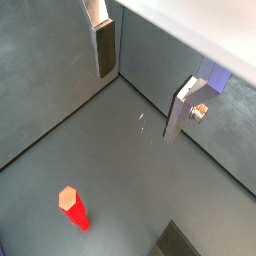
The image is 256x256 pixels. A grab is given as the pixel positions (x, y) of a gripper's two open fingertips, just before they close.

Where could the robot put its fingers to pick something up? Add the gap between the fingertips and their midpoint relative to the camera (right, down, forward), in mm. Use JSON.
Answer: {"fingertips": [[59, 225], [87, 192]], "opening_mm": 45, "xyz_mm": [-68, 79, 207]}

